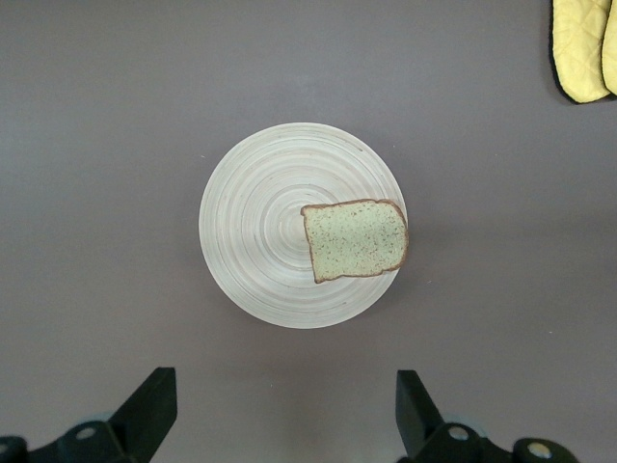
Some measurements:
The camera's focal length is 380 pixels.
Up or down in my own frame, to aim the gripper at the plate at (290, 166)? up
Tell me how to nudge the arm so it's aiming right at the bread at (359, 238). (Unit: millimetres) 76 millimetres to the right and 26 millimetres up
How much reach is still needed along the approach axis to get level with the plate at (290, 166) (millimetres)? 379 millimetres
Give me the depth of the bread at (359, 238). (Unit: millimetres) 524 millimetres
